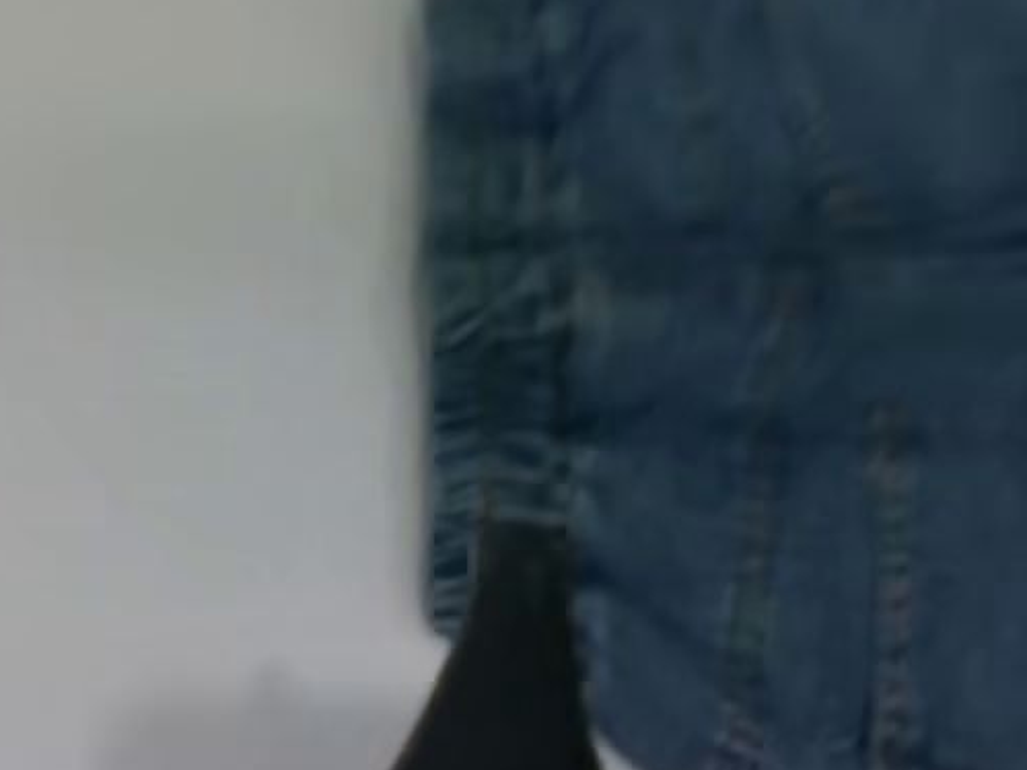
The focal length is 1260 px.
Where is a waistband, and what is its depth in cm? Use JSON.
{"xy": [488, 237], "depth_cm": 41.8}
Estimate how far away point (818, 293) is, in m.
0.418
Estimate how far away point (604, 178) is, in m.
0.429
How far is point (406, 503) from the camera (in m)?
0.402
